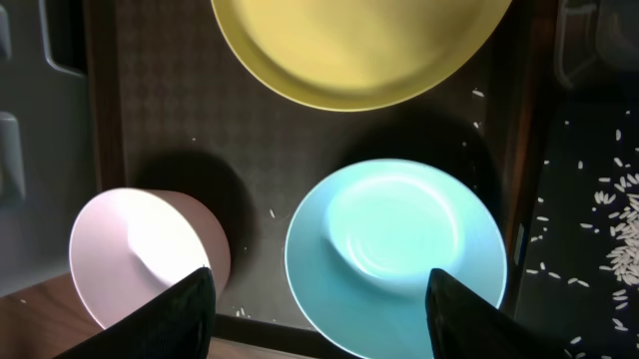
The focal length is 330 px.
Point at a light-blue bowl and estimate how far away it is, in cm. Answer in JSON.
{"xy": [391, 222], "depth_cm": 21.8}
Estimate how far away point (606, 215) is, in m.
0.189
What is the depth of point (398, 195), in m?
0.214
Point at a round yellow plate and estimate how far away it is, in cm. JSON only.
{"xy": [349, 55], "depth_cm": 20.9}
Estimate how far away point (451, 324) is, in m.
0.077
